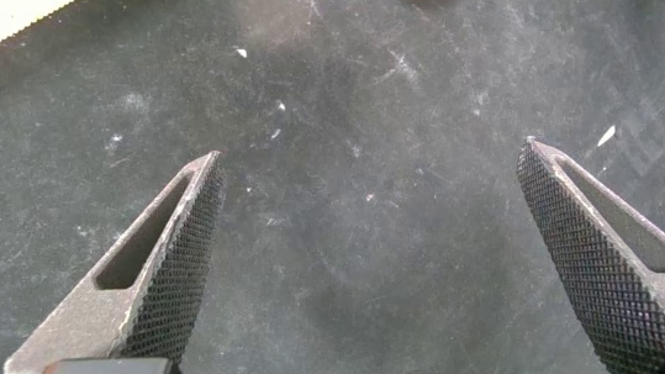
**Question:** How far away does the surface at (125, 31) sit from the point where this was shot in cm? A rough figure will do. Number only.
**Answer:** 21

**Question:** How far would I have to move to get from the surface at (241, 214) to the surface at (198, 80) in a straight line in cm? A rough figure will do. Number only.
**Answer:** 8

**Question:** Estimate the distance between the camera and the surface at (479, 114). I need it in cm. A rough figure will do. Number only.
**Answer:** 26

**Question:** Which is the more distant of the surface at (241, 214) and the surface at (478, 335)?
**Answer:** surface at (478, 335)

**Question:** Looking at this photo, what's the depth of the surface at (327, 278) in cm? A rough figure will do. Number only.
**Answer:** 23

